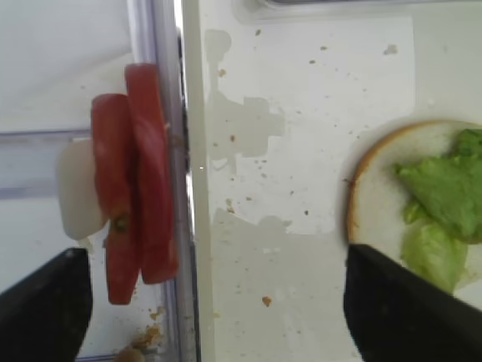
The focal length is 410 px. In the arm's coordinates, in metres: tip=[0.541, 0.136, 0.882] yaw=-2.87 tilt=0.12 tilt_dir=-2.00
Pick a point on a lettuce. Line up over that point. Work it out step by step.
Lettuce: at (440, 192)
Where the gripper would land: (201, 182)
Error right in the picture ≈ 0.109 m
Error up in the picture ≈ 0.003 m
Picture right, in the arm's axes = (cos(yaw), sin(yaw)) = (cos(-2.87), sin(-2.87)) = (-0.963, -0.268)
Picture up, in the arm's axes = (-sin(yaw), cos(yaw)) = (0.268, -0.963)
Move = error right · picture right + error up · picture up = 0.109 · (-0.963, -0.268) + 0.003 · (0.268, -0.963) = (-0.104, -0.032) m
Target = tip + move = (0.541, 0.136) + (-0.104, -0.032) = (0.437, 0.104) m
Length of the move = √((-0.104)² + (-0.032)²) = 0.109 m
Already lined up (within 0.02 m)? 0.109 ≥ 0.02, so no
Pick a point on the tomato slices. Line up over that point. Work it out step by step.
Tomato slices: at (136, 184)
Where the gripper would land: (201, 182)
Error right in the picture ≈ -0.028 m
Error up in the picture ≈ 0.015 m
Picture right, in the arm's axes = (cos(yaw), sin(yaw)) = (cos(-2.87), sin(-2.87)) = (-0.963, -0.268)
Picture up, in the arm's axes = (-sin(yaw), cos(yaw)) = (0.268, -0.963)
Move = error right · picture right + error up · picture up = -0.028 · (-0.963, -0.268) + 0.015 · (0.268, -0.963) = (0.031, -0.007) m
Target = tip + move = (0.541, 0.136) + (0.031, -0.007) = (0.572, 0.129) m
Length of the move = √(0.031² + (-0.007)²) = 0.032 m
Already lined up (within 0.02 m)? 0.032 ≥ 0.02, so no
